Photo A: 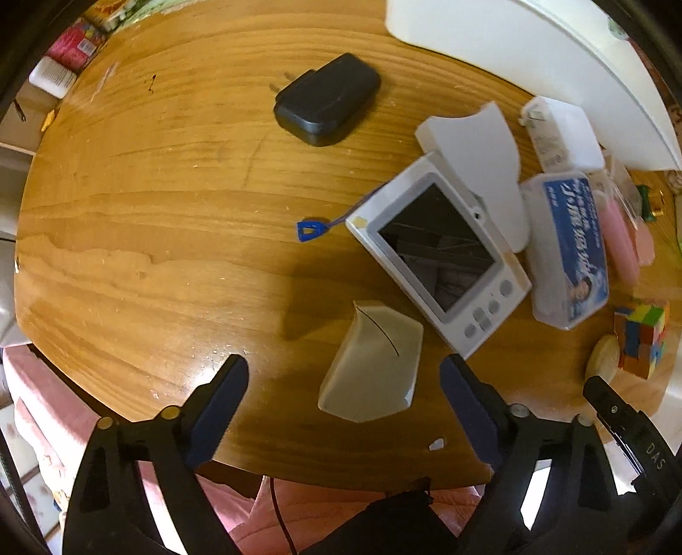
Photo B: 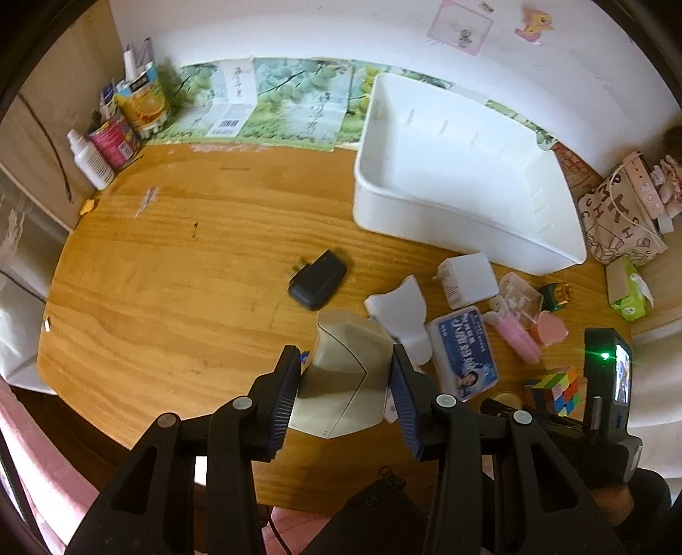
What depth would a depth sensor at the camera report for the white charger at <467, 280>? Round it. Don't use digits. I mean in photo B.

Twenty-six centimetres

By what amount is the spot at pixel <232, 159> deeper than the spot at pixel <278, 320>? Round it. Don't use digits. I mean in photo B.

Six centimetres

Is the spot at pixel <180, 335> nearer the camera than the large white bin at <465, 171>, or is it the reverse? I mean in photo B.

The spot at pixel <180, 335>

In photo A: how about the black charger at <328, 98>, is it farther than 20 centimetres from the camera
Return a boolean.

False

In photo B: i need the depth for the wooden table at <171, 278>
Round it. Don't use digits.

Twenty-six centimetres

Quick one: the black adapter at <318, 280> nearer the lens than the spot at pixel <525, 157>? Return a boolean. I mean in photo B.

True

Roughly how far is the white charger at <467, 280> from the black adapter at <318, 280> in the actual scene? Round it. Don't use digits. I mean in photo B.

Sixteen centimetres

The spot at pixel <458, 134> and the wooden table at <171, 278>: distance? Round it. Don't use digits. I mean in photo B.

Forty-eight centimetres

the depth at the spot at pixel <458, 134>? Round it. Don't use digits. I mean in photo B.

Thirty-six centimetres

